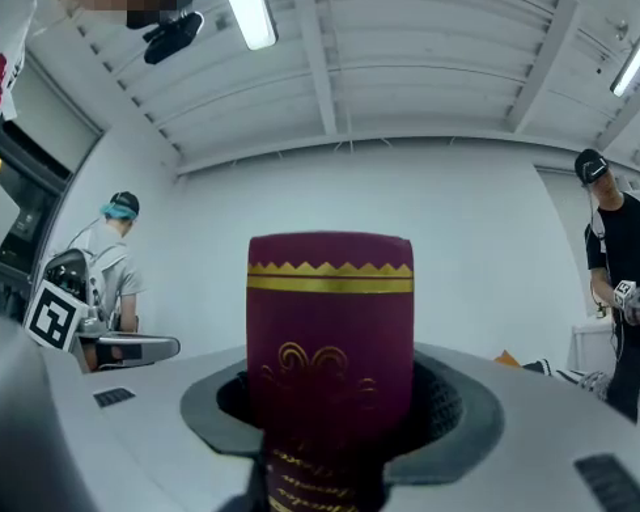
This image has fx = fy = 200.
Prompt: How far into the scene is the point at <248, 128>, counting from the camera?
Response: About 174.4cm.

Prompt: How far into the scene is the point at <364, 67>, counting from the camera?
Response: About 117.4cm.

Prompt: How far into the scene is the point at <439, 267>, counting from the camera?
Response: About 134.2cm.

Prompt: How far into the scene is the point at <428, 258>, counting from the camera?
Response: About 137.7cm.

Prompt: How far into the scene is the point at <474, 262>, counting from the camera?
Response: About 129.0cm.

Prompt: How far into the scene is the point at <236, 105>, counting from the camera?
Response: About 149.5cm.

